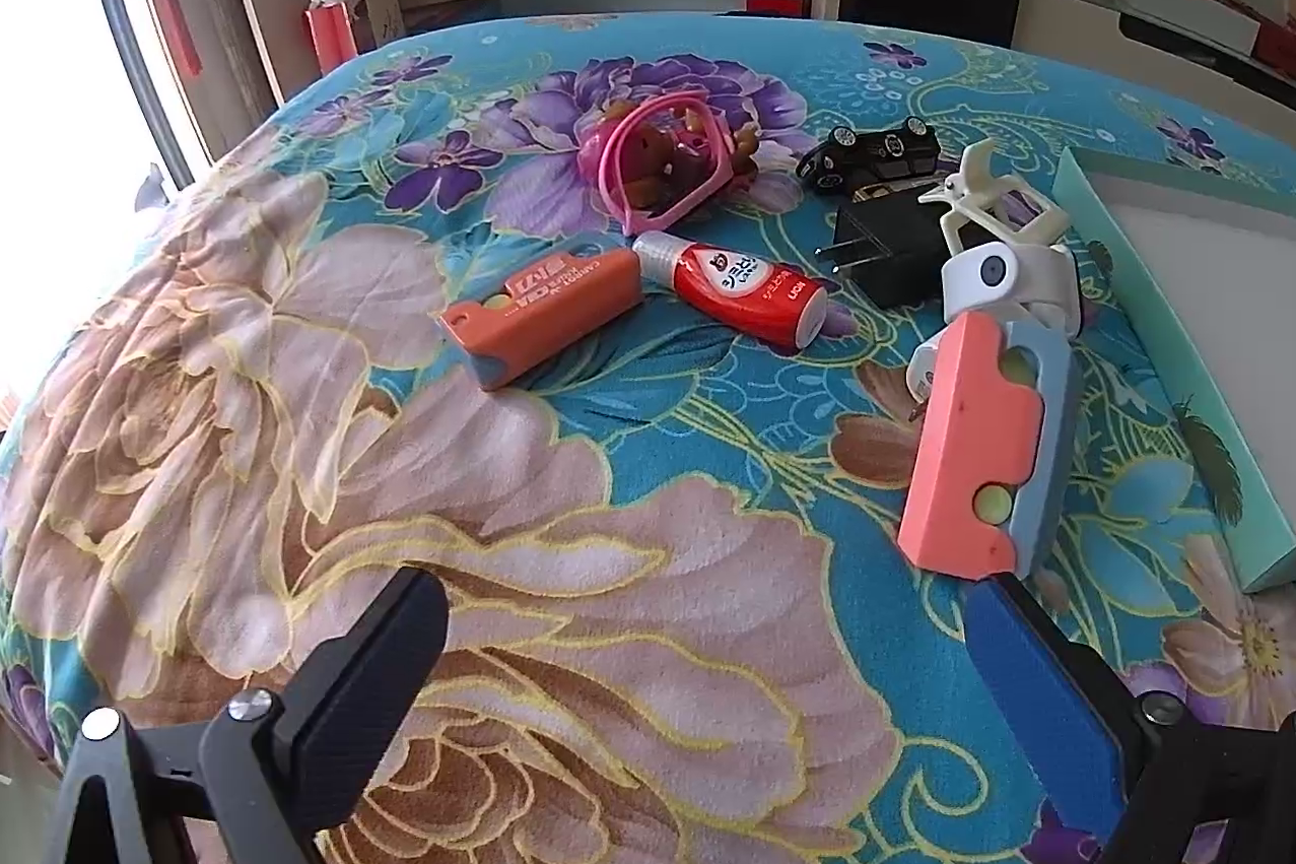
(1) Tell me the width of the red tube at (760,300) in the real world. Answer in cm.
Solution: Around 2.4 cm, I'd say.
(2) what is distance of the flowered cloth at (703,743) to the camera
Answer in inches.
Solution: 5.2 in.
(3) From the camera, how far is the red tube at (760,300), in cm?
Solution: Roughly 20.4 cm.
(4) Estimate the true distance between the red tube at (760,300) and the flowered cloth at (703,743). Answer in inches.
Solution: Estimated: 5.4 in.
